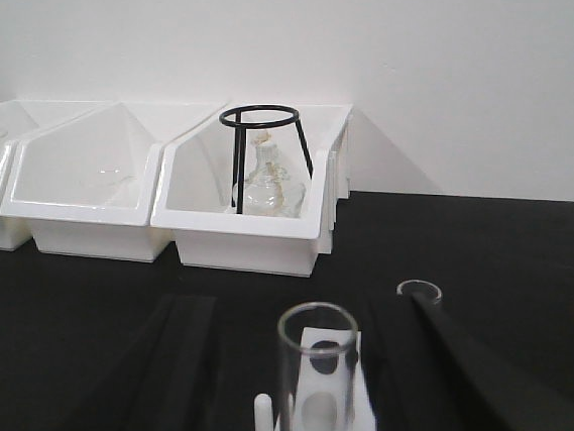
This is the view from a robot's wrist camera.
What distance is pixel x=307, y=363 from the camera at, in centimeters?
I'd say 12.9 cm.

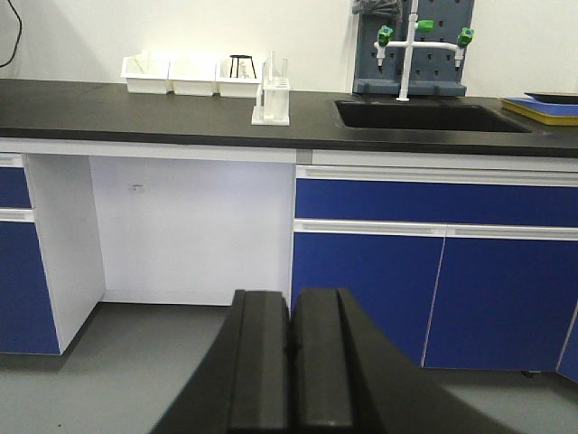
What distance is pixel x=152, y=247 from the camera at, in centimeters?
I'd say 157.8 cm.

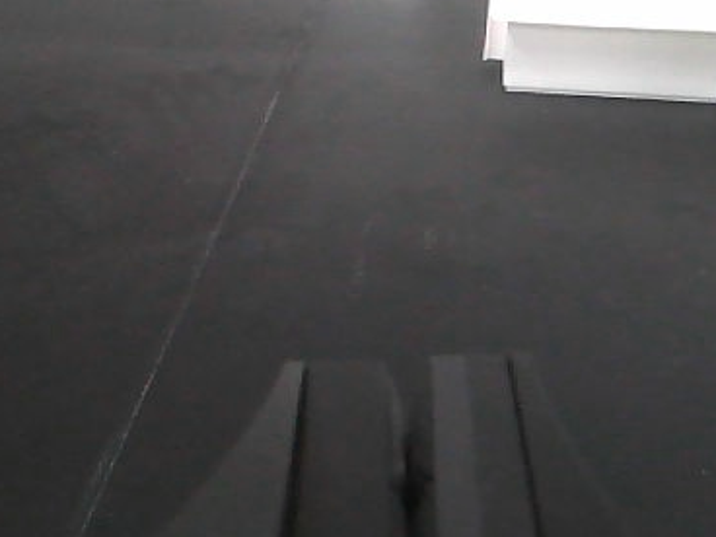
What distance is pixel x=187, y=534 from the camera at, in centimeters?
I'd say 8.3 cm.

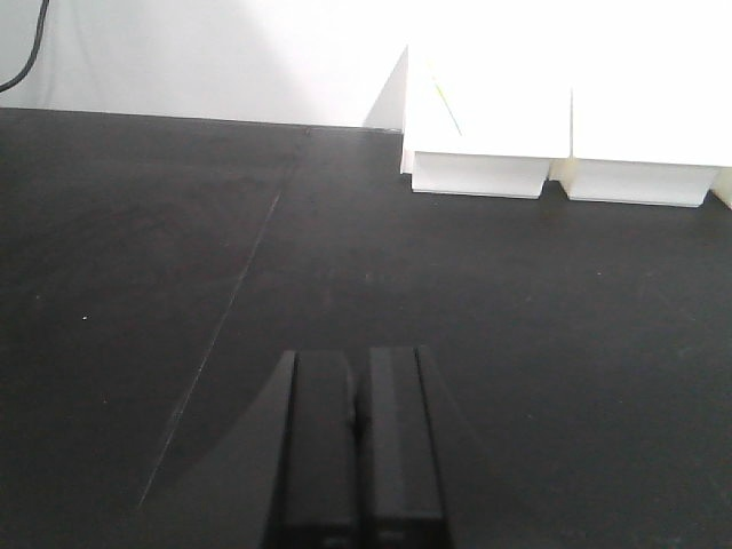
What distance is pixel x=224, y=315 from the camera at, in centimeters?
I'd say 40.1 cm.

